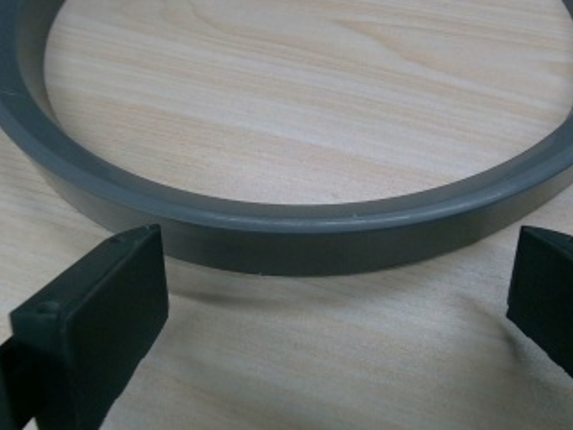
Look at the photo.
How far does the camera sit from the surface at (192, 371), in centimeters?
Roughly 10.1 centimeters
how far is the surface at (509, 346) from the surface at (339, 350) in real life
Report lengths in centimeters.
Roughly 4.5 centimeters
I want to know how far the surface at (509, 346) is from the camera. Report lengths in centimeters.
Roughly 10.0 centimeters
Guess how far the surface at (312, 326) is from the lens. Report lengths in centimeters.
Roughly 10.5 centimeters
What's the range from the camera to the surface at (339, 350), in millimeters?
Roughly 102 millimeters
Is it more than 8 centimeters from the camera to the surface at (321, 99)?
Yes
